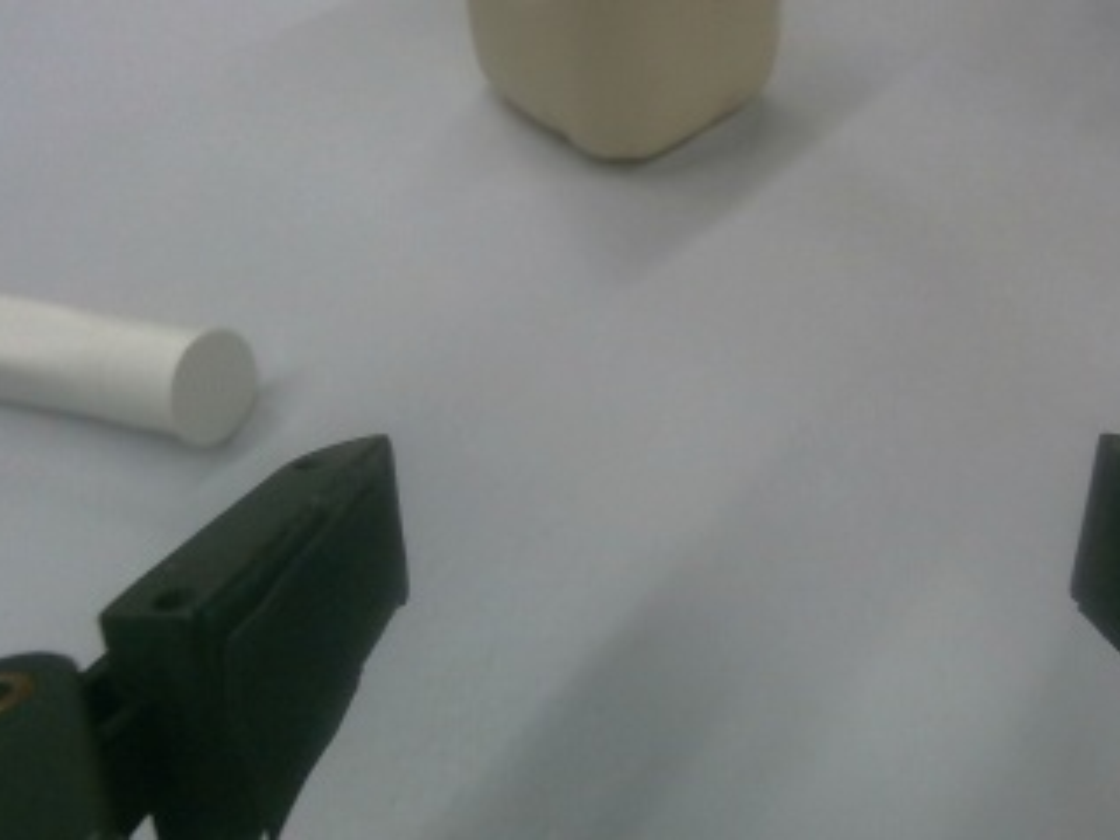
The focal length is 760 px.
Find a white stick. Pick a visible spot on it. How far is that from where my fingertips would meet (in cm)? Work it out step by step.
Where the fingertips would meet: at (731, 463), depth ≈ 11.2 cm
White stick: at (89, 358), depth ≈ 16.0 cm
Ahead = object depth - fingertip depth = 16.0 - 11.2 = 4.8 cm
Right of the fingertips ≈ -13.2 cm
Down from the fingertips ≈ -1.9 cm
Distance = √(ahead² + right² + down²) = √(4.8² + (-13.2)² + (-1.9)²) = 14.2 cm
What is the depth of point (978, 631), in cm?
15.4
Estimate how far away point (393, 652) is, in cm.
14.8
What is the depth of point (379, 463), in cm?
8.7
